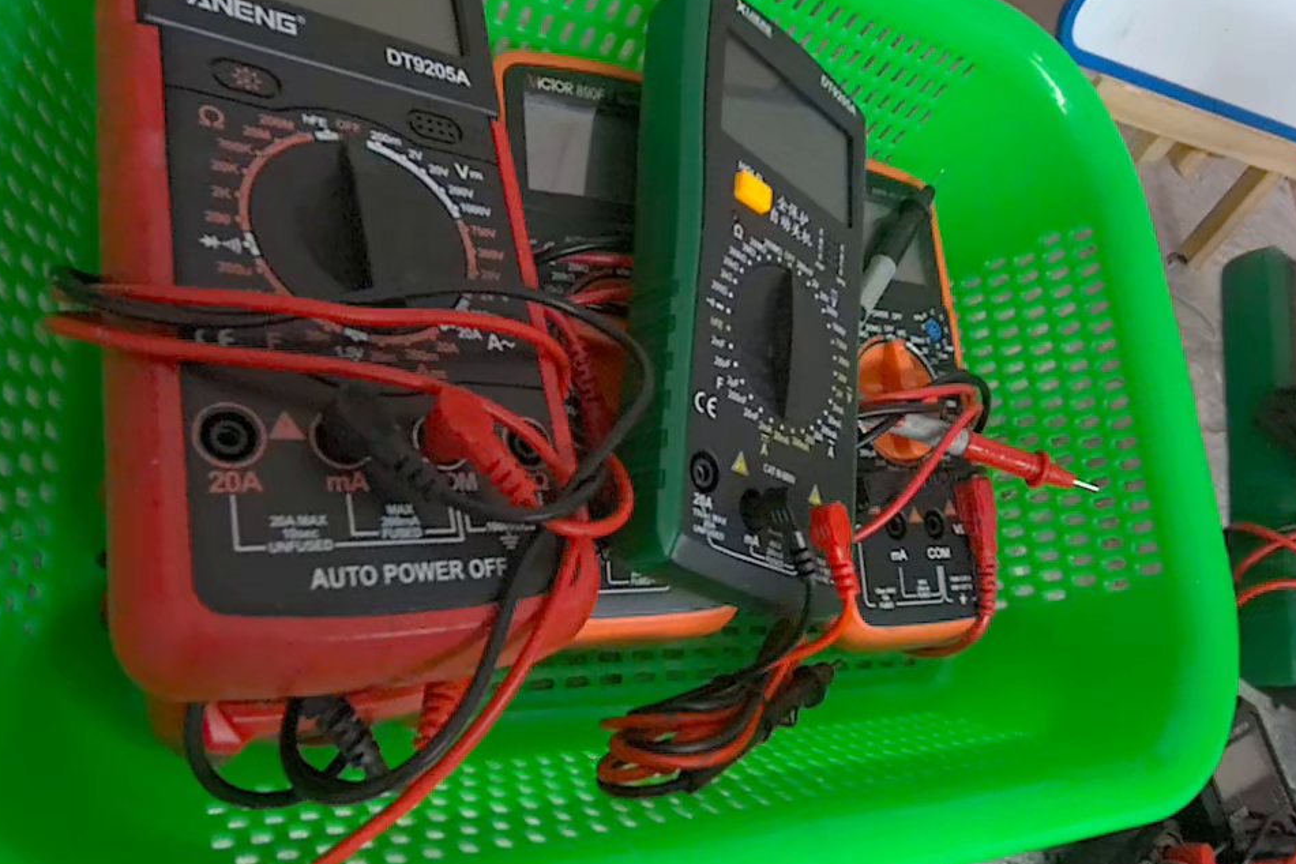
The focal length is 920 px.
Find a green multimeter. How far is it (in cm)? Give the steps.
Pixel: (752, 134)
Edges: (732, 602), (761, 14)
Size in pixels = sqrt((761 - 732)^2 + (602 - 14)^2) = 589 px
Real size: about 16.6 cm
Distance from the camera = focal length * real size / size in pixels = 920 * 16.6 / 589 = 25.9 cm
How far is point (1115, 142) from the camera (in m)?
0.347
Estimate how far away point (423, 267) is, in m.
0.190
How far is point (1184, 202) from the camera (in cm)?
56.2
